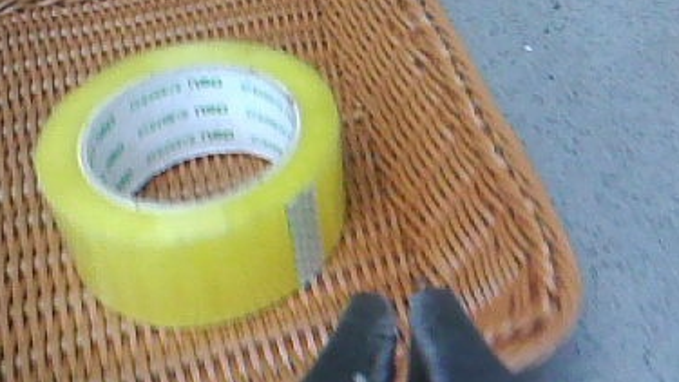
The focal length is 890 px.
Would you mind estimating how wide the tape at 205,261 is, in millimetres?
100 millimetres
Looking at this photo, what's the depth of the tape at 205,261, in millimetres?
299 millimetres
